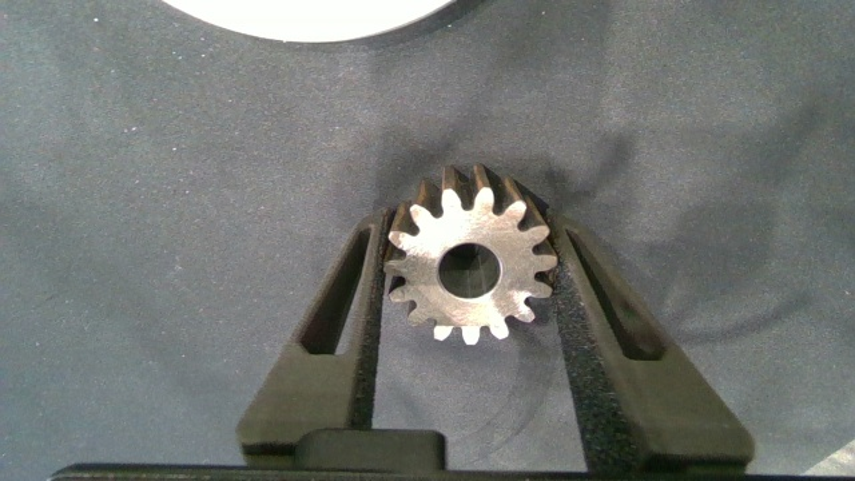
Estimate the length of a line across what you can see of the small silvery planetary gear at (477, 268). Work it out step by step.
True size ≈ 4.2 cm
Endpoints: (415, 198), (524, 321)
Apparent size = √((524 - 415)² + (321 - 198)²) = 164 px
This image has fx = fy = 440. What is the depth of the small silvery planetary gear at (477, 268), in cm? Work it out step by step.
Distance from the camera = focal length × true size / apparent size = 440 × 4.2 / 164 = 11.3 cm
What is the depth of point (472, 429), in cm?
15.5
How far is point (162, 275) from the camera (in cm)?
13.5
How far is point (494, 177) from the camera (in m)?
0.118
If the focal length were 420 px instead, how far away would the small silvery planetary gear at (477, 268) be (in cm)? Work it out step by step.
Distance from the camera = focal length × true size / apparent size = 420 × 4.2 / 164 = 10.8 cm
